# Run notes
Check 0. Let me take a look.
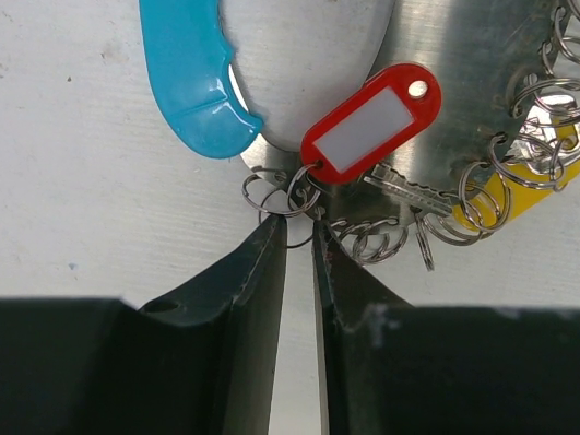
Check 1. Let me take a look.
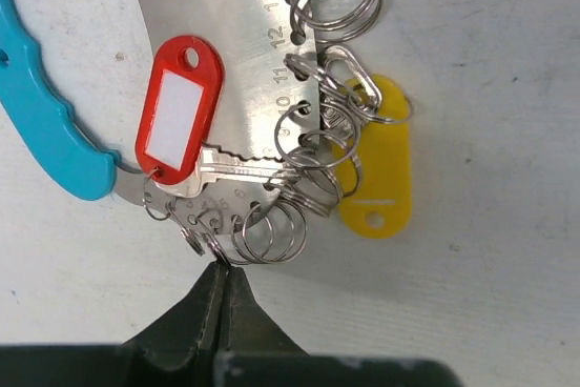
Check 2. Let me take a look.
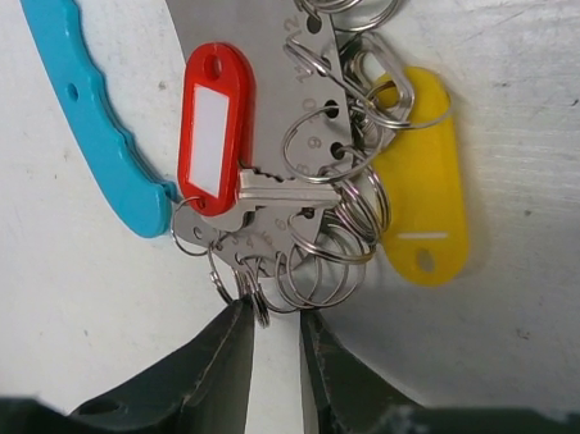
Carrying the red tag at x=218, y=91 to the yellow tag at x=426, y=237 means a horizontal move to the right in the frame.
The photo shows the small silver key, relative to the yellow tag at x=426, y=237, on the left.
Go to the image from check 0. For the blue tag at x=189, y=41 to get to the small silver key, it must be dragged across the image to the right.
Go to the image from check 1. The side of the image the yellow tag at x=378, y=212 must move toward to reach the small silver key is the left.
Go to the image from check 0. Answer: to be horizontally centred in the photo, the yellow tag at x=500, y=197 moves left.
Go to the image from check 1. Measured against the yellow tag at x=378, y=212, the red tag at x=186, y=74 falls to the left in the image.
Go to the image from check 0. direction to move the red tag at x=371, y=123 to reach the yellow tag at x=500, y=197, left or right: right
